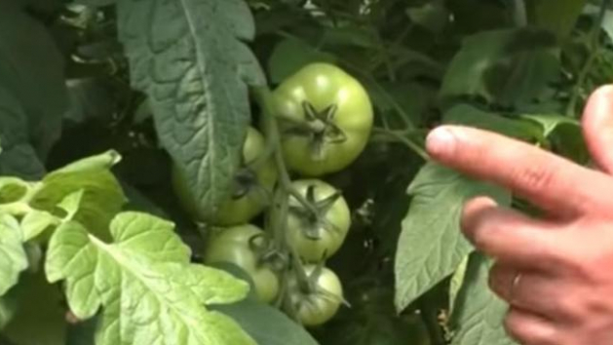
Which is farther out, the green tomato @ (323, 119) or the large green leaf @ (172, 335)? the green tomato
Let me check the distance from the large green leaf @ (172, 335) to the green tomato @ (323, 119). 24.3 centimetres
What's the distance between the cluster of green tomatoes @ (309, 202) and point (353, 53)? 16.8 centimetres
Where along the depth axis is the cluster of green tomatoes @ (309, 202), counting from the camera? 114.9 centimetres
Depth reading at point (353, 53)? 128.7 centimetres
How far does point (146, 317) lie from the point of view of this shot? 94.7 centimetres
